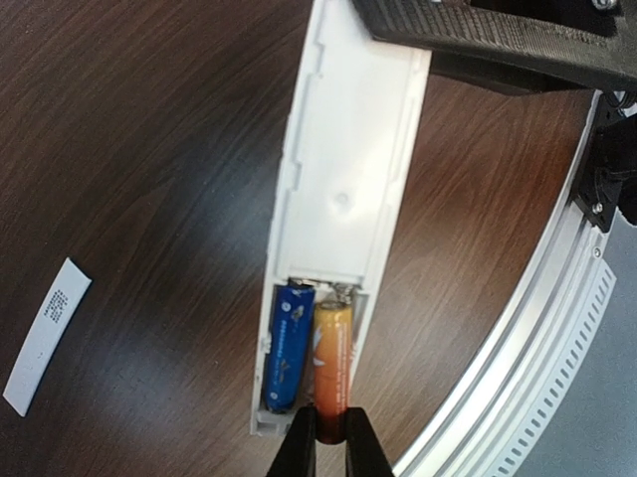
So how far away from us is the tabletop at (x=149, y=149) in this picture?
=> 222 millimetres
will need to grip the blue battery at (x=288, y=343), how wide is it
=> 10 millimetres
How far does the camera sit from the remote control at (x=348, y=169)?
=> 73 millimetres
